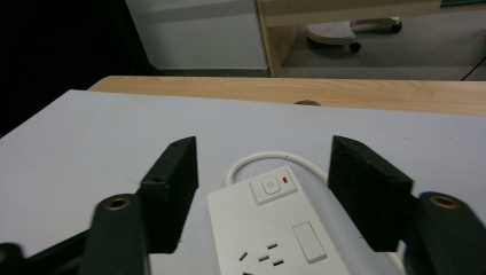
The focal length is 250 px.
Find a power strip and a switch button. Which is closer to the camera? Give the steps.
Power strip: at (275, 241), depth: about 18.9 cm
Switch button: at (274, 186), depth: about 22.2 cm
Depths: 18.9 < 22.2
Closer: power strip
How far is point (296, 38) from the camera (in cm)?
183.9
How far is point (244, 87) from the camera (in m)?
0.443
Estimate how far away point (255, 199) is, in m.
0.219
